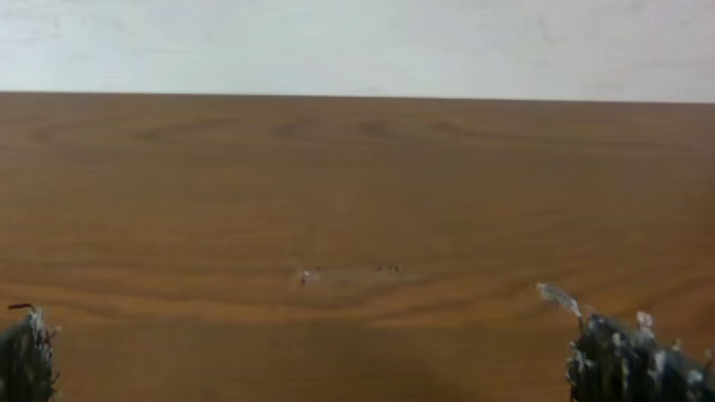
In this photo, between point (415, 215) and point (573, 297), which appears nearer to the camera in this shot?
point (573, 297)

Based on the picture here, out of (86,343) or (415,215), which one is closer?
(86,343)

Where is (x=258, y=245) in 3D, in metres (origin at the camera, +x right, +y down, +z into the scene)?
(-0.072, 0.032, 0.383)

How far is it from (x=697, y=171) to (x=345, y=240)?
1.179 ft

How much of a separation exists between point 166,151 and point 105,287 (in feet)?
0.596

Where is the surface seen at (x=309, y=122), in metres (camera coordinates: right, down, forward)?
(-0.052, -0.083, 0.559)

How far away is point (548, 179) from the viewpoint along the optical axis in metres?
0.499

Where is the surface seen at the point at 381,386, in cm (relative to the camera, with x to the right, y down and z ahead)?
(1.2, 10.0, 29.6)

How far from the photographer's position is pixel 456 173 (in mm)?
494

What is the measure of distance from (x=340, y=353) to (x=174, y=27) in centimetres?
41.2

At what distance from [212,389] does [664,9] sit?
611 millimetres

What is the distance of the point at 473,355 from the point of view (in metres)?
0.321

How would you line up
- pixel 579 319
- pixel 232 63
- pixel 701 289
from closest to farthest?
pixel 579 319 < pixel 701 289 < pixel 232 63

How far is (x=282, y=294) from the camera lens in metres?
0.344

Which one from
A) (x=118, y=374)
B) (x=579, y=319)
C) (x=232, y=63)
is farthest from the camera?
(x=232, y=63)

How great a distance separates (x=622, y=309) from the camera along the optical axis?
0.366 m

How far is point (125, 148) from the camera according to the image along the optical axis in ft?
1.576

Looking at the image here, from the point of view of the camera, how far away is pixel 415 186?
469 millimetres

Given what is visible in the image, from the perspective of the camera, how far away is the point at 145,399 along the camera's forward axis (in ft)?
0.889

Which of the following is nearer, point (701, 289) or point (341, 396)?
point (341, 396)

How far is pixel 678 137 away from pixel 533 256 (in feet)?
1.001

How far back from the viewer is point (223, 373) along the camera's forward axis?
0.290 meters

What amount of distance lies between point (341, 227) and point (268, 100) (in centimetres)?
24.6
